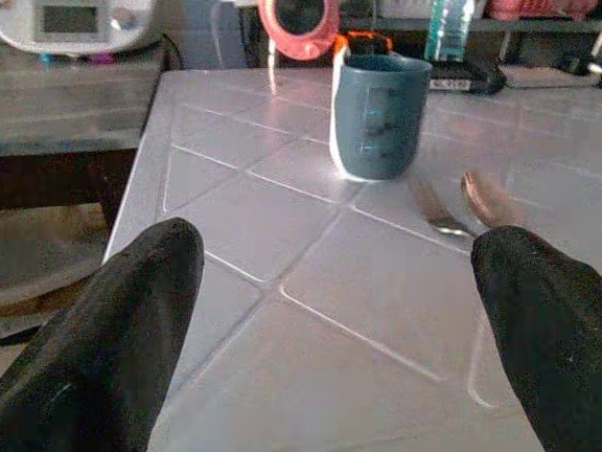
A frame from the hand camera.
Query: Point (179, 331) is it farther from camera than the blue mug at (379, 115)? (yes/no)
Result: no
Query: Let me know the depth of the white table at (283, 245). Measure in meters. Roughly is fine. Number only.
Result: 0.27
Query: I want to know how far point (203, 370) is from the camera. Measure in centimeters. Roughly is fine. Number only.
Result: 18
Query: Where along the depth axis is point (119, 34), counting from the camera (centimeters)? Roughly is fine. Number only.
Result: 73
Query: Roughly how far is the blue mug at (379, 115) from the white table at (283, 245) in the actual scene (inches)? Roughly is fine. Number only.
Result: 5
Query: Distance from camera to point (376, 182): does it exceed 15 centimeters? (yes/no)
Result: yes
